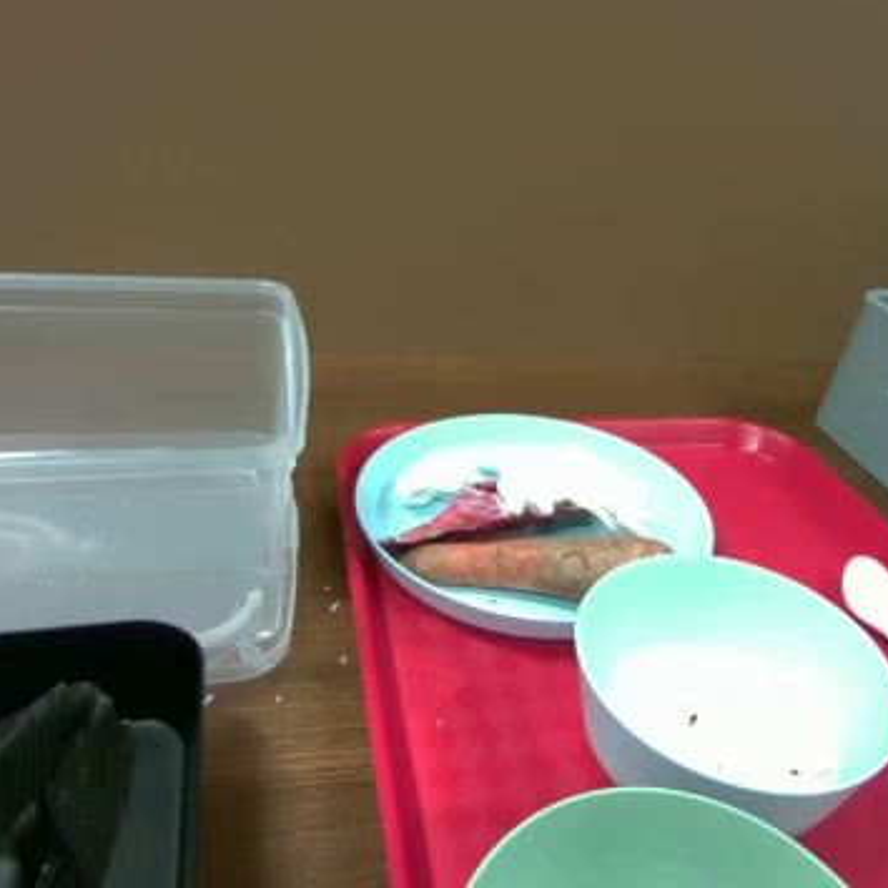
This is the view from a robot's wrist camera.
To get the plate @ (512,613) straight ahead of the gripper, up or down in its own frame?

down

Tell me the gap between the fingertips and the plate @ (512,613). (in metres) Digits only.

0.277

